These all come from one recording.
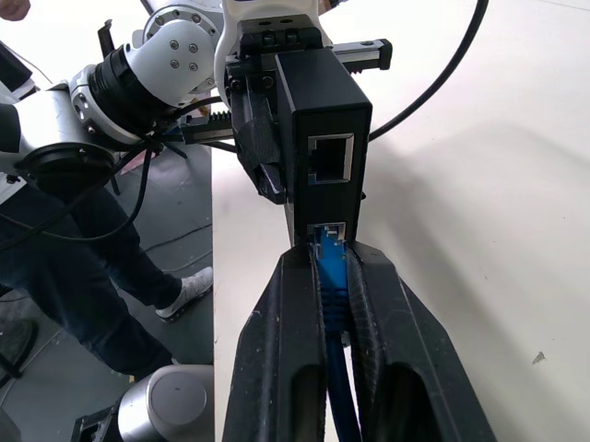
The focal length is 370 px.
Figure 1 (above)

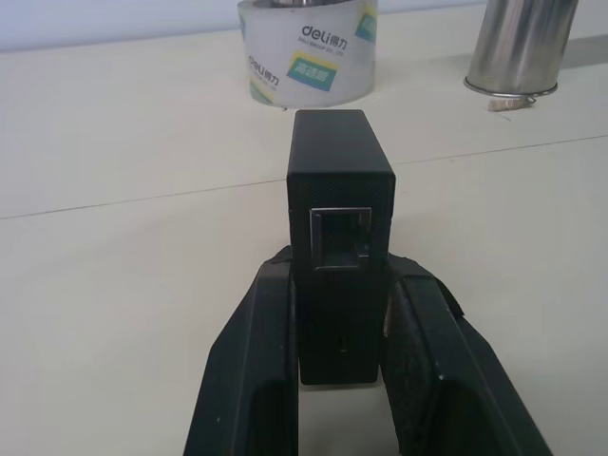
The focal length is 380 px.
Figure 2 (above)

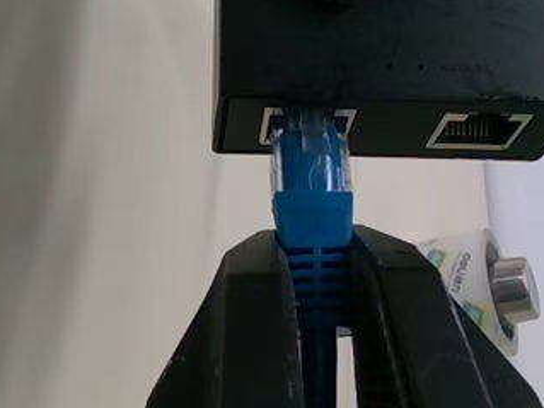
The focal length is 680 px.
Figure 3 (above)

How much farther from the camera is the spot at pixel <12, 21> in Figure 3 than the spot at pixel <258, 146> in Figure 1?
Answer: 0.097m
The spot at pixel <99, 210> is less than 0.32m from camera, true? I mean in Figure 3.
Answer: yes
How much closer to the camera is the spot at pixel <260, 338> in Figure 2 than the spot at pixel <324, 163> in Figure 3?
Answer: 0.035m
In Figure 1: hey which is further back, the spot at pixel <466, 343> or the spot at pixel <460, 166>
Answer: the spot at pixel <460, 166>
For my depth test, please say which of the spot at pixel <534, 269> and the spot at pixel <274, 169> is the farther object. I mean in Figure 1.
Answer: the spot at pixel <534, 269>
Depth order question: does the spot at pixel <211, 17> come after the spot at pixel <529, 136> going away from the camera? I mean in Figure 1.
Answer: no
